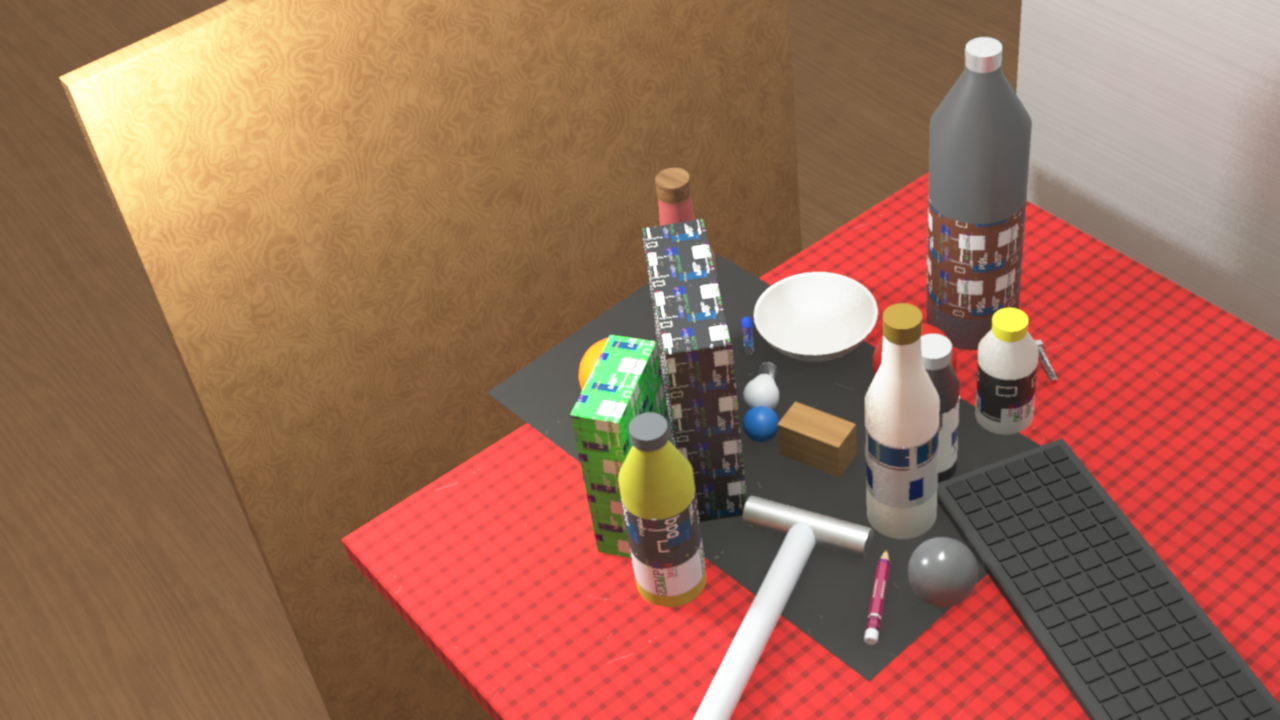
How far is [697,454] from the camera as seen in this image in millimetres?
1356

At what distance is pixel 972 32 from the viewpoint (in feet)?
11.282

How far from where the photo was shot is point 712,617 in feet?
4.393

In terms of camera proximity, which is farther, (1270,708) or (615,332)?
(615,332)

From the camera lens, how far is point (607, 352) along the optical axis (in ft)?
4.373

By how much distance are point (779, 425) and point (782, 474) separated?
46mm

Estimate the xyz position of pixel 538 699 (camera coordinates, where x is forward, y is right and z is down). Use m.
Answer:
(1.298, -0.082, 0.275)

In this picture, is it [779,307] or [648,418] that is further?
[779,307]

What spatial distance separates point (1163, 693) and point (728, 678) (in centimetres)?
33.1

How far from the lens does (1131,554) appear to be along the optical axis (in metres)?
1.321

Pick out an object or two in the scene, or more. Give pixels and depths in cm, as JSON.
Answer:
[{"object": "box", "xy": [697, 364], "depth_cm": 128.5}, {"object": "pencil", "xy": [877, 600], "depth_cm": 132.0}]

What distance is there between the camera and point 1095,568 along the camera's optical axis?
1314 mm

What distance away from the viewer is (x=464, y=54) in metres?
1.609

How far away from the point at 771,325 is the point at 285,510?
1.938 feet

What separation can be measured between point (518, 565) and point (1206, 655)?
1.871 feet

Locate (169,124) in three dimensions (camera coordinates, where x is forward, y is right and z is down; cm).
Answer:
(143.8, -42.2, -21.1)

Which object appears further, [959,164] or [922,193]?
[922,193]

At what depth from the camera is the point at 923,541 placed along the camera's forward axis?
4.503 ft
